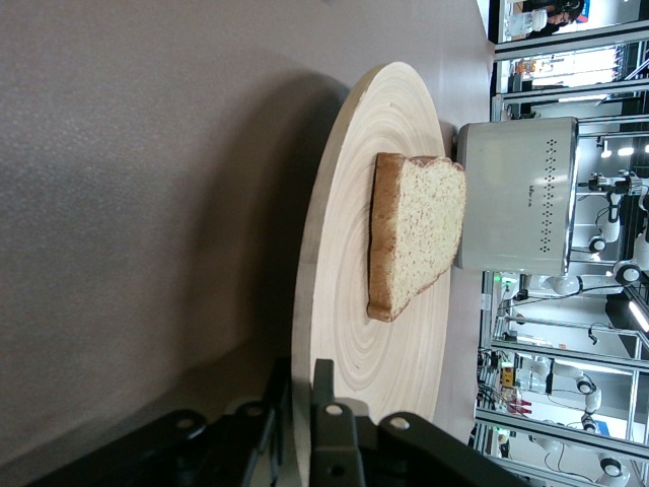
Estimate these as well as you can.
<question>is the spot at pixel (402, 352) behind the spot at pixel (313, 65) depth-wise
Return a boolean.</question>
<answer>true</answer>
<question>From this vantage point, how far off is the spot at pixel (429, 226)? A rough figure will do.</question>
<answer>311 mm</answer>
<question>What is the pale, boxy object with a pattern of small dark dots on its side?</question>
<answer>It looks like a toaster.</answer>
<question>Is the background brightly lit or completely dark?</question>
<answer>Brightly lit</answer>
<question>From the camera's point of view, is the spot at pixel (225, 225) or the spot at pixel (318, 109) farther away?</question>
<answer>the spot at pixel (318, 109)</answer>
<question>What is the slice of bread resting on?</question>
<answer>A round wooden board</answer>
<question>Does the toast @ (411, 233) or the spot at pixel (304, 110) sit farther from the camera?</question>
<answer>the toast @ (411, 233)</answer>
